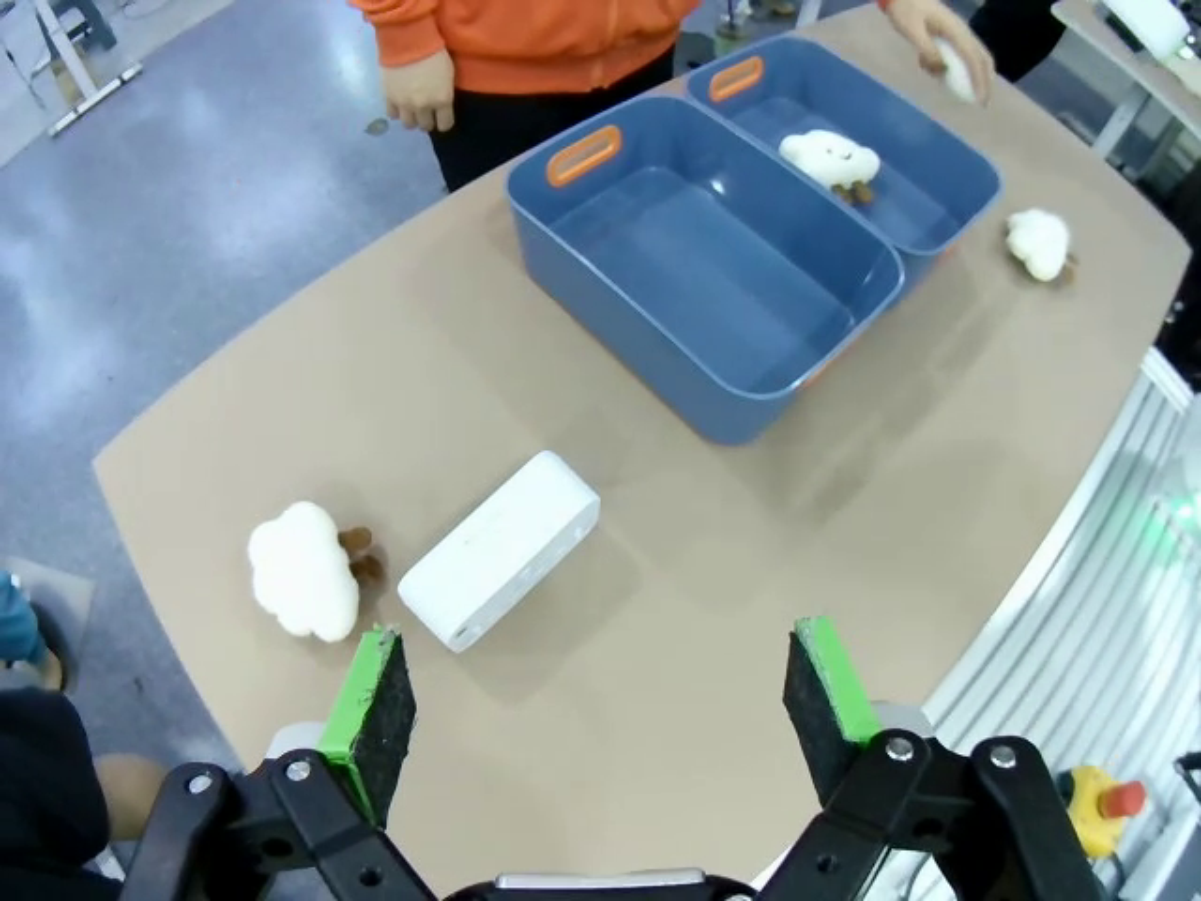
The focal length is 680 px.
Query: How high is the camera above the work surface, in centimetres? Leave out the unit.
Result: 46.7
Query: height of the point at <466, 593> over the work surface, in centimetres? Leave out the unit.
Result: 7.0
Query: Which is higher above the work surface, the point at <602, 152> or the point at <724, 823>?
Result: point at <602, 152>
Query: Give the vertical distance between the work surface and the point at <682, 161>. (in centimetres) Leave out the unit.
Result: 2.8
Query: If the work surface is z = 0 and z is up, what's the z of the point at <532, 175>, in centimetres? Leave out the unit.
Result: 7.5
